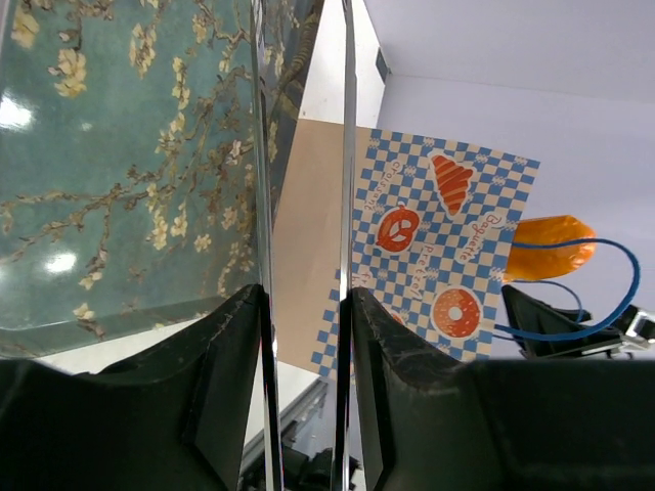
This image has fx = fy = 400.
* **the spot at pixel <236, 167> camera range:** 15.3 inches.
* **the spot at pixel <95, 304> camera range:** 10.7 inches.
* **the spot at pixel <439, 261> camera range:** 15.2 inches.
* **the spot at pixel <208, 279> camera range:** 15.5 inches.
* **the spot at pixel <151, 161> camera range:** 11.2 inches.
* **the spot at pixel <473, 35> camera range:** 26.8 inches.
